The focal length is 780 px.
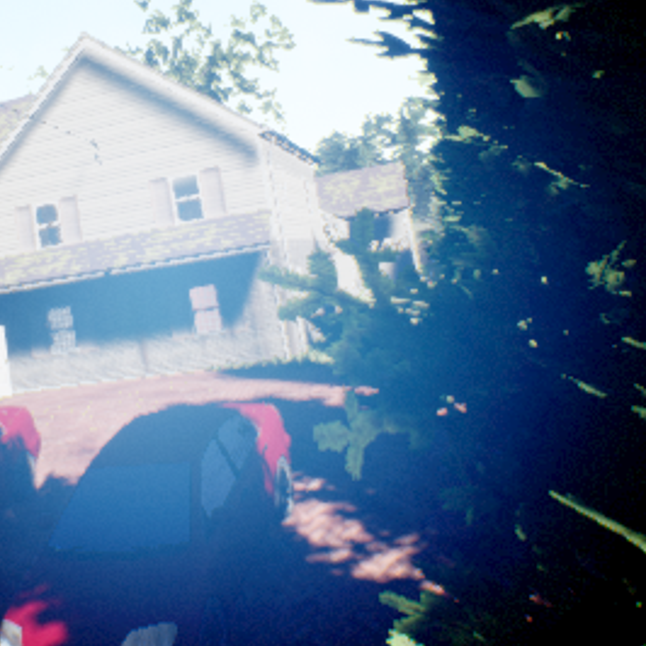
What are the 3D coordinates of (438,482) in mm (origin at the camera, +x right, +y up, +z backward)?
(1315, -1878, -10987)

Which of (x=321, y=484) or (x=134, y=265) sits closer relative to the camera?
(x=321, y=484)

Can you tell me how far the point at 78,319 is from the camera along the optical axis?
81.9 ft

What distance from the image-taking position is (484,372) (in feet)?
11.5

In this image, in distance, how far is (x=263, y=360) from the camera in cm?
2351

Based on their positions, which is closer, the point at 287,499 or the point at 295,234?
the point at 287,499

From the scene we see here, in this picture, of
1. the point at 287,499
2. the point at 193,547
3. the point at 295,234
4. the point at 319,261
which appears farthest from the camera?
the point at 295,234

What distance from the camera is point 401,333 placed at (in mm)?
3359

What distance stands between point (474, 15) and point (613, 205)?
1091 mm

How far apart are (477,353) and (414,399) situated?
34 centimetres

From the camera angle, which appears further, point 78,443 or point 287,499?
point 78,443

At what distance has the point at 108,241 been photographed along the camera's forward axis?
24372 millimetres

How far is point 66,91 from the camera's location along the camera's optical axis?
79.5ft

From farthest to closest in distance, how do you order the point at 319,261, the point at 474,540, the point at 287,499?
the point at 287,499
the point at 474,540
the point at 319,261

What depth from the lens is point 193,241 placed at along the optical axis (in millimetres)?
23347

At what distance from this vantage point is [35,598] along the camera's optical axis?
7402 millimetres

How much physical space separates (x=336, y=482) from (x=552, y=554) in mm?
7032

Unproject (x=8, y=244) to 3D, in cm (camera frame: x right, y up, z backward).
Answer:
(-1066, 257, -2507)

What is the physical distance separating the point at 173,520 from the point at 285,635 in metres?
1.47

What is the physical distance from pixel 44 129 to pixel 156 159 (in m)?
4.24

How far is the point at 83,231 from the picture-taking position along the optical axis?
24636 millimetres

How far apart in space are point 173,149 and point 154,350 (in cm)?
643

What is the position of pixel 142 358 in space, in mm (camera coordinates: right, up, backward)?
(-5772, -1092, -24784)
